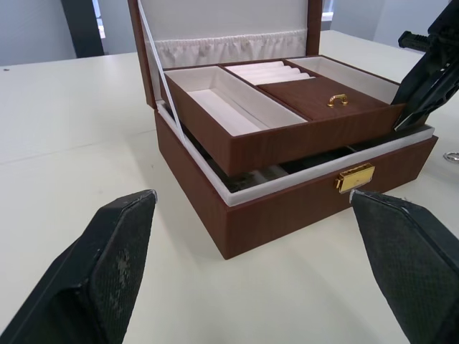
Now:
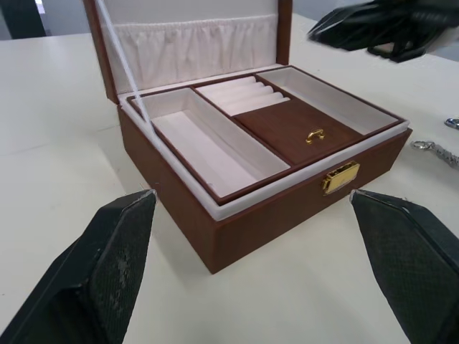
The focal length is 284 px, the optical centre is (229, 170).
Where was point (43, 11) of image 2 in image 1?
[104, 36]
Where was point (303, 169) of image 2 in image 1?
[314, 166]
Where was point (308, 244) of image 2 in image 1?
[321, 242]
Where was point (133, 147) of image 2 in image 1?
[165, 147]
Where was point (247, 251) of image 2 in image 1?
[260, 241]
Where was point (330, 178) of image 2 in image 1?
[342, 178]
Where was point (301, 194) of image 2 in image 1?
[313, 191]
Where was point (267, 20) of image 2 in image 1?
[296, 35]
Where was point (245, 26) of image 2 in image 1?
[274, 40]
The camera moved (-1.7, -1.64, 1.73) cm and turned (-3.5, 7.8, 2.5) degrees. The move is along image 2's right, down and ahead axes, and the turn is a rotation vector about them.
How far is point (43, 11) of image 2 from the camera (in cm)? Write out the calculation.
Match in image 1: (104, 36)
Lens distortion: small
With the camera's turn undone = (104, 36) rotated by (3.5, -7.8, -2.5) degrees = (42, 10)
Shift in x = 42 - 43 = -1 px, too small to triangulate
Depth by eye ≈ 69.2 cm
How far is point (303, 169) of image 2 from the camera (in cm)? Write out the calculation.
Match in image 1: (314, 166)
Lens distortion: small
With the camera's turn undone = (314, 166) rotated by (3.5, -7.8, -2.5) degrees = (273, 146)
Shift in x = 273 - 303 = -30 px
Pixels from centre = 273 - 229 = 44 px
Depth = (focal length · move right - pixels from centre · move ahead) / shift = (284 · (-1.7) - 44 · 1.73) / (-30) = (-482.8 - 76.12) / (-30) = -558.92 / (-30) = 18.6 cm
